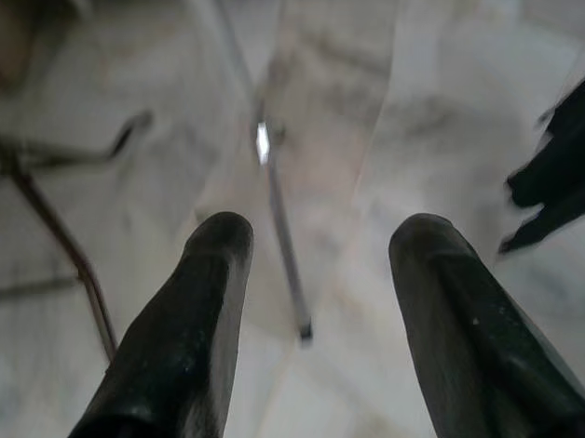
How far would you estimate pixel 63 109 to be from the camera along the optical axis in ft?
2.941

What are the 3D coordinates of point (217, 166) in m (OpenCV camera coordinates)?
(-0.161, -0.112, 0.813)

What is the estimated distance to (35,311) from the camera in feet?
2.489

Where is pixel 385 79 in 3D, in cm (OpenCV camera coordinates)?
(21.6, -32.4, 86.9)

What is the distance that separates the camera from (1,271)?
792 millimetres

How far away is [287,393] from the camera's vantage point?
24.59 inches

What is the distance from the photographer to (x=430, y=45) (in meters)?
0.897

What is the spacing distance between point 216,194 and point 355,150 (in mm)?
311

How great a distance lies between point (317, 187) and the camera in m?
0.780

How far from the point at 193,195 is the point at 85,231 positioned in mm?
239

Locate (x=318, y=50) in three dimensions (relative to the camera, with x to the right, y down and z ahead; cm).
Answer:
(6.3, -41.1, 91.5)

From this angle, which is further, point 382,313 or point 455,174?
point 455,174

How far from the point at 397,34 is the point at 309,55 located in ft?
0.730

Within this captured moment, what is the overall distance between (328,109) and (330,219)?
0.269 m

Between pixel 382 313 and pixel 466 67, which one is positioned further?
pixel 466 67

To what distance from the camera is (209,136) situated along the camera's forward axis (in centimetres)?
84.2

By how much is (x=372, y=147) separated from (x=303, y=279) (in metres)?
0.328

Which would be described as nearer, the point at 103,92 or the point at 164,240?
the point at 164,240

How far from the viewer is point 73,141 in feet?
2.833

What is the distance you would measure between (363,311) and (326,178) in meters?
0.285

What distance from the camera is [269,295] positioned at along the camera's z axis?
0.688 meters
